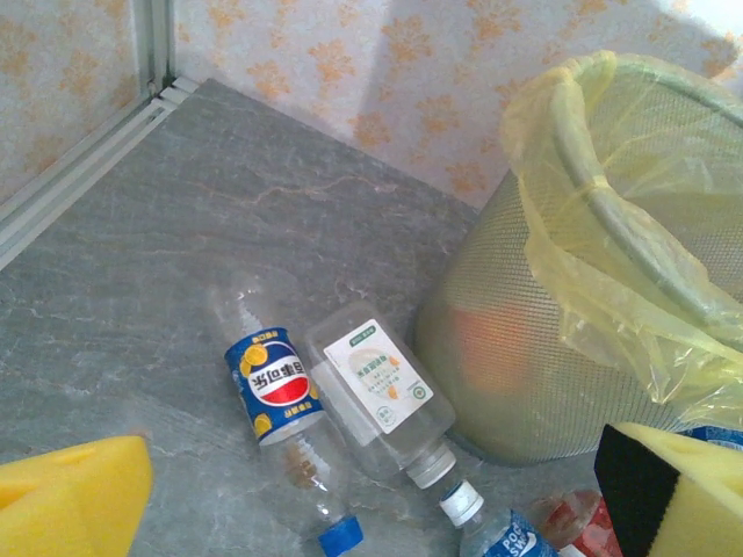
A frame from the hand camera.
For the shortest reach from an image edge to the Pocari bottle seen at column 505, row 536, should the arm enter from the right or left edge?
right
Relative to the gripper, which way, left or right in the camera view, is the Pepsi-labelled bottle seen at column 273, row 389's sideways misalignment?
left
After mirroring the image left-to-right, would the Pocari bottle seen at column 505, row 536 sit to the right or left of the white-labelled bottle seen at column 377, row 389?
left
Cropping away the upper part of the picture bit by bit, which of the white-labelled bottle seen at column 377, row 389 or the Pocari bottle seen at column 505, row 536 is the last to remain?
the Pocari bottle
